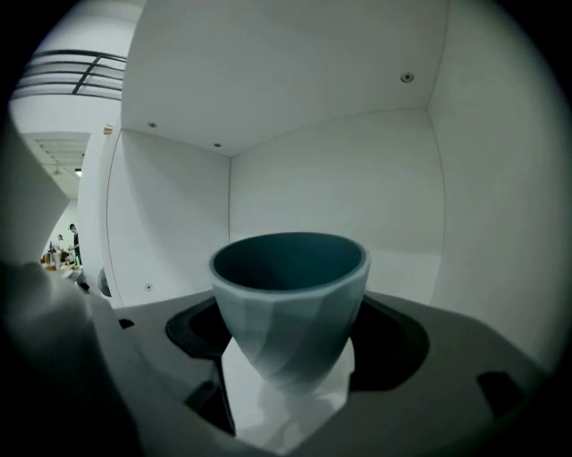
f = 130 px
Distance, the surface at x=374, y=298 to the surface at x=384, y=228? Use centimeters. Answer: 9.1 centimeters
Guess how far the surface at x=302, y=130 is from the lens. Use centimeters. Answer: Around 18.8 centimeters.
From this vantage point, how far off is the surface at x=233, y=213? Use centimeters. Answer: It's about 28.8 centimeters away.
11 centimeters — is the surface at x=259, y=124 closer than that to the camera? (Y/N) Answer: N
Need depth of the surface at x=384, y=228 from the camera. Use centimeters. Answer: I'd say 13.9 centimeters.
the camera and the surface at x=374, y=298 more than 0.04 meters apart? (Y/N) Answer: Y
